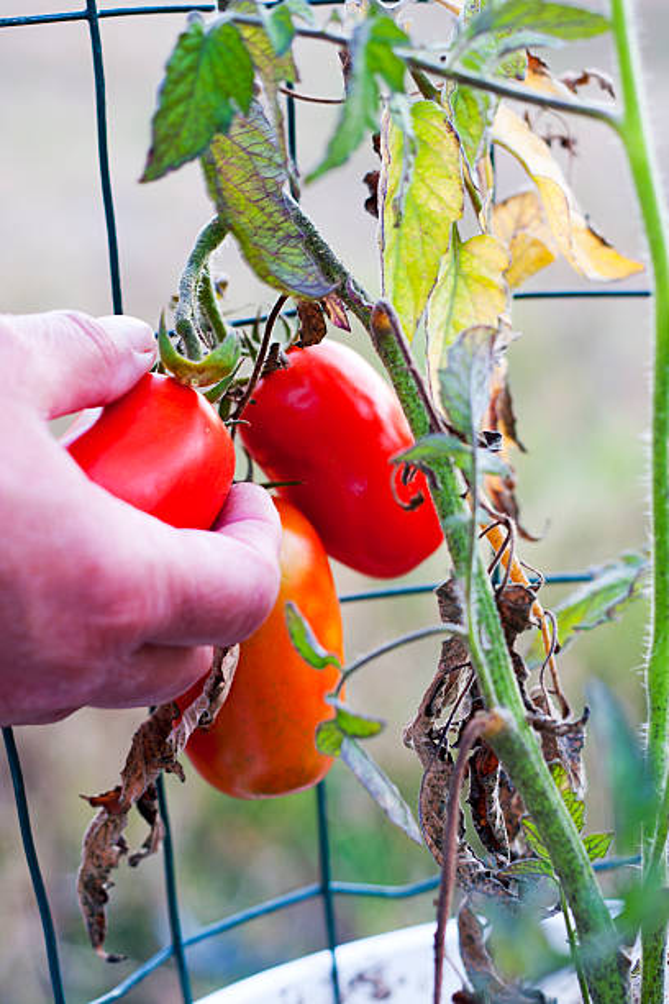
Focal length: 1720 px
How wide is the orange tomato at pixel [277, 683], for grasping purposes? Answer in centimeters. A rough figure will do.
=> 4
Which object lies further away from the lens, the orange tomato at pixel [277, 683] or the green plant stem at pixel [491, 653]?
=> orange tomato
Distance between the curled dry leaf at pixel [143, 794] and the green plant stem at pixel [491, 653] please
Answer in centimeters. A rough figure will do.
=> 14
